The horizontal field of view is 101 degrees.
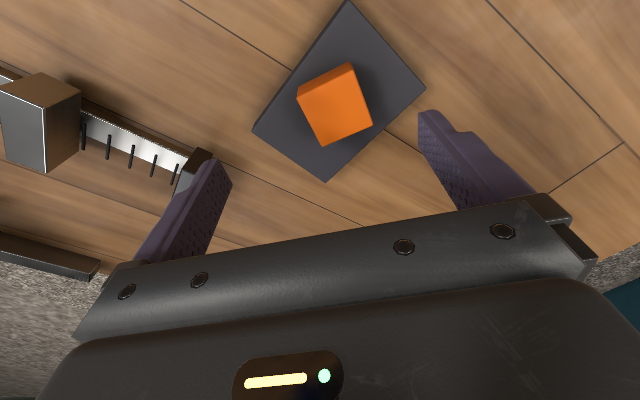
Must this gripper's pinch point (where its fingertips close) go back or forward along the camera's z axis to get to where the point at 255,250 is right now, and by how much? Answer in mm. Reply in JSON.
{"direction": "back", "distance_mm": 81}

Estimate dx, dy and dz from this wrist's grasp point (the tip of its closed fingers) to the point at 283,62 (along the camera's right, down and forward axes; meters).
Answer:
(-0.032, -0.099, 0.093)

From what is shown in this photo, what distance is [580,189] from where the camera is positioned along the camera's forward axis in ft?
1.125

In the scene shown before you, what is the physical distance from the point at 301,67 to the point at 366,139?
0.093m

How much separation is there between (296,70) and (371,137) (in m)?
0.096

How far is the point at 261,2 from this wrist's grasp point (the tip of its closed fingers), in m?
0.155

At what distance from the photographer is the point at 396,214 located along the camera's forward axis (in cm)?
36.8

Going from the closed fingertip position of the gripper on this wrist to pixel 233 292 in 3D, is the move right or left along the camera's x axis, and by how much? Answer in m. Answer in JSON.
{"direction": "left", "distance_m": 0.018}

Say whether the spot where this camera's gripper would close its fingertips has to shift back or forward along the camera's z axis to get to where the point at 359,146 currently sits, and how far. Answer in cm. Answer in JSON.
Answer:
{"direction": "forward", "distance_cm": 12.5}

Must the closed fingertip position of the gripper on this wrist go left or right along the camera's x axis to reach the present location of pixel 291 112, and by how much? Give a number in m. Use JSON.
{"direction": "left", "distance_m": 0.025}

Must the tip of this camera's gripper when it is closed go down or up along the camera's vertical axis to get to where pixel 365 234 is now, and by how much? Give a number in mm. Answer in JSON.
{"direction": "down", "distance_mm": 36}

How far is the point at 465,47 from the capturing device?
23.7 cm

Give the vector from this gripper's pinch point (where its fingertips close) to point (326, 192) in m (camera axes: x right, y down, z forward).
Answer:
(0.010, 0.018, 0.191)

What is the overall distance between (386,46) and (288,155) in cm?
13.4

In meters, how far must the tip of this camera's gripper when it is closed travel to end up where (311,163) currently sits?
0.138

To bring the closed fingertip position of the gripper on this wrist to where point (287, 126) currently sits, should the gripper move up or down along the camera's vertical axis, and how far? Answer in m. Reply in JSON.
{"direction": "up", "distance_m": 0.045}

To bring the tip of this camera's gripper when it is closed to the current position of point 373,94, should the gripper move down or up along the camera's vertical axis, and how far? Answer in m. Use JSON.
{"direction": "up", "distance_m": 0.069}

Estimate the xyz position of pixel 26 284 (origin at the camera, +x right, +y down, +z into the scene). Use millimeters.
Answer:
(-2149, 619, 1938)

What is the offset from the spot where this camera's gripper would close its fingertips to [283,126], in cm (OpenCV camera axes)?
(-3.4, -4.5, 11.0)

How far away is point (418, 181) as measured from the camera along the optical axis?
332 millimetres
